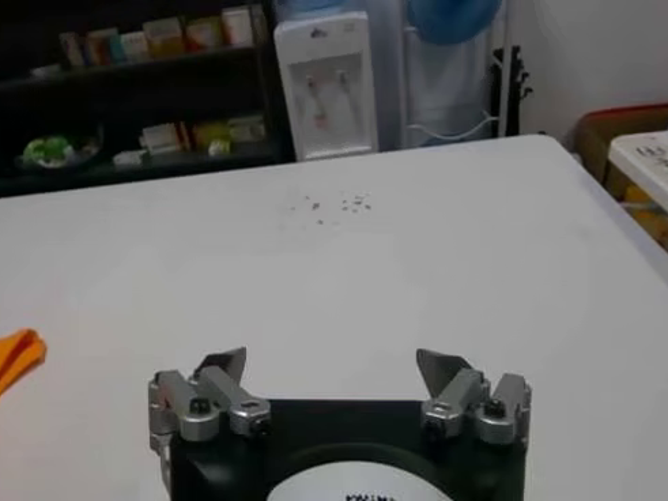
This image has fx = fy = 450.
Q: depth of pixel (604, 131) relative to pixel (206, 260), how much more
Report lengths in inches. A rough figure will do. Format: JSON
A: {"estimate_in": 51}
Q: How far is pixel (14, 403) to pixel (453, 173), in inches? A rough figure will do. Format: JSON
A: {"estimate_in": 22}
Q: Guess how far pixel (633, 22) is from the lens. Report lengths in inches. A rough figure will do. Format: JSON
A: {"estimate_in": 66}
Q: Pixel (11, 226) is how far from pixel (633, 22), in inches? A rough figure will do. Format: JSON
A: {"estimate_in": 80}
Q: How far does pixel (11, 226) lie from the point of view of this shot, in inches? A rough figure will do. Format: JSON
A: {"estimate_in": 27}
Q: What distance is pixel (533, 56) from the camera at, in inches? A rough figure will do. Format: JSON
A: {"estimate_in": 69}
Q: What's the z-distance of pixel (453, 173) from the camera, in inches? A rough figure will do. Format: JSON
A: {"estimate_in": 24}
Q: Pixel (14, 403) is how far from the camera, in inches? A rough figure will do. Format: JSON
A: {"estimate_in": 15}
